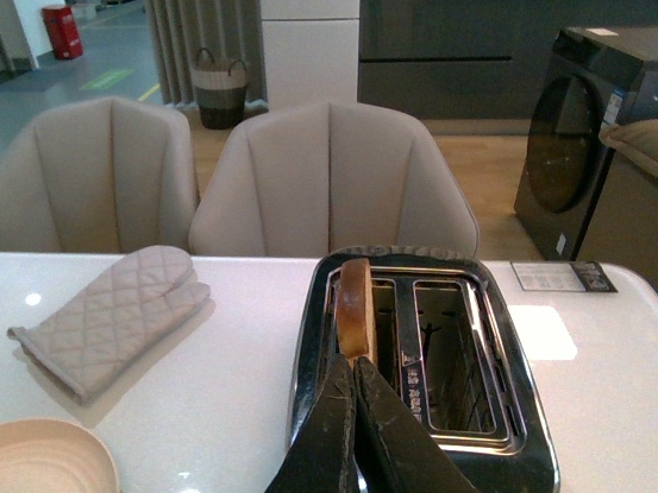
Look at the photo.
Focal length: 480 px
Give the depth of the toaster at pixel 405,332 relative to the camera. 13.2 inches.
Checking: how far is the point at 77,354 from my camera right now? The camera is 20.5 inches from the point at 77,354.
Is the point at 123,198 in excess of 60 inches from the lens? No
